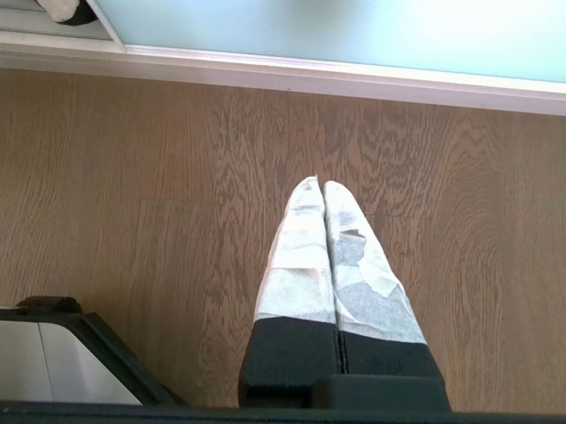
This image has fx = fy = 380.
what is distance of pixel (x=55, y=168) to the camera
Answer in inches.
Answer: 26.5
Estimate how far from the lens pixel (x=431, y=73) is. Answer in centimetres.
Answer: 64.7
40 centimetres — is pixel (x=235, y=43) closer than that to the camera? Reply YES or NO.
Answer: NO.
